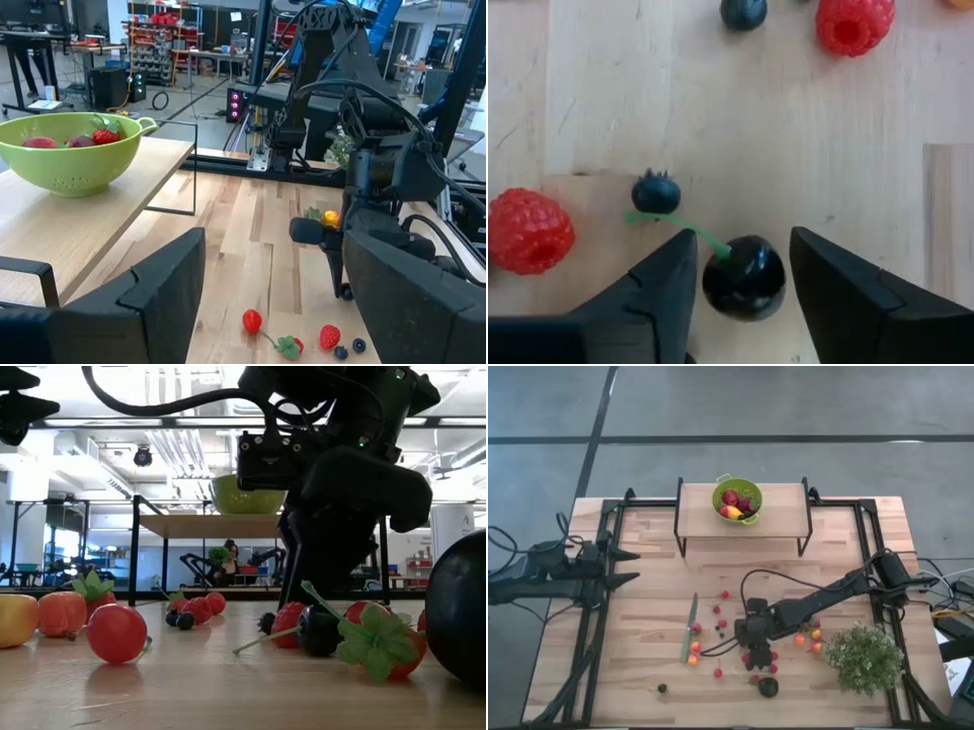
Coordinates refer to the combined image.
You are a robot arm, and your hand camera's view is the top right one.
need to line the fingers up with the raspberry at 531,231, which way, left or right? left
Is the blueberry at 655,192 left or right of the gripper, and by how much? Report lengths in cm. 3.1 left
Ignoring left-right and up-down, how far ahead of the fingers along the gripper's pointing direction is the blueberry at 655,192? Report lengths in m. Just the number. 0.007
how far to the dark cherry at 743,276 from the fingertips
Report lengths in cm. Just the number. 1.4
